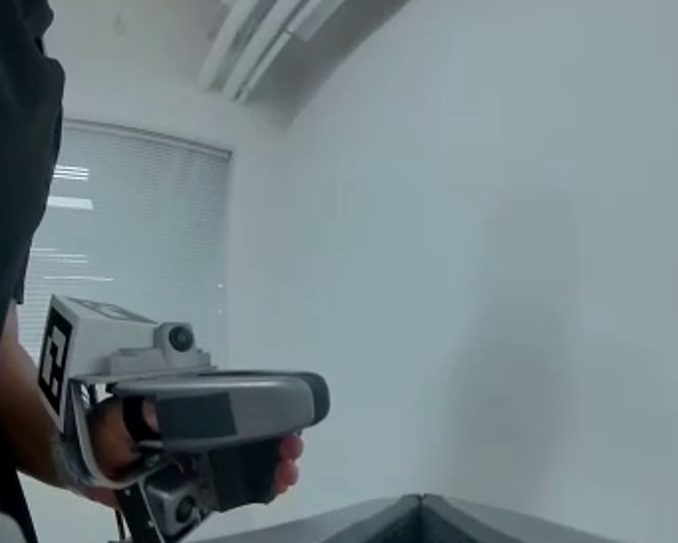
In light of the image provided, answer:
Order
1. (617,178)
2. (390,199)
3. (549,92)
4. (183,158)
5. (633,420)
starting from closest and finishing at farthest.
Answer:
(633,420) < (617,178) < (549,92) < (390,199) < (183,158)

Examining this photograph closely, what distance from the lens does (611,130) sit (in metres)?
0.466

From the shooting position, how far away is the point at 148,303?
140.6 cm

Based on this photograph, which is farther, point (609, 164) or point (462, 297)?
point (462, 297)

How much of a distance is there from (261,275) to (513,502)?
1527 millimetres

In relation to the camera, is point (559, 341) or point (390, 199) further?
point (390, 199)

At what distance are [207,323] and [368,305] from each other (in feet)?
2.959

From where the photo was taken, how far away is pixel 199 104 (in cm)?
173.9

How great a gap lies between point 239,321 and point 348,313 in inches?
27.95

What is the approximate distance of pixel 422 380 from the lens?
30.74 inches

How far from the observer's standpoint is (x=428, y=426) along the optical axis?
734mm

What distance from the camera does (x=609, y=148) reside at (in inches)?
18.38

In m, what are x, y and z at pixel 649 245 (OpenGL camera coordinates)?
(0.554, 0.087, -0.378)

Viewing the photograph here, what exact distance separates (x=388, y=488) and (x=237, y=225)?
1465mm

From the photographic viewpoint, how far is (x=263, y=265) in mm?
1687

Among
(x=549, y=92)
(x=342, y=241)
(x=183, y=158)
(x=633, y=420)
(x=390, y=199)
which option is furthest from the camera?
(x=183, y=158)

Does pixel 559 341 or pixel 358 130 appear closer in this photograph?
pixel 559 341

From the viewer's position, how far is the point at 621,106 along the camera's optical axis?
17.75 inches

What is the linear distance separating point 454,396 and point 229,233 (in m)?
1.408

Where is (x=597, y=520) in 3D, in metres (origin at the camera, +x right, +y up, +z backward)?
(0.500, -0.483, -0.315)

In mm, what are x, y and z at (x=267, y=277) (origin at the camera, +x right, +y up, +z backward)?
(-423, -29, -1836)

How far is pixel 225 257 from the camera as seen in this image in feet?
5.300

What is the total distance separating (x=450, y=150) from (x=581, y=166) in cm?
38.3
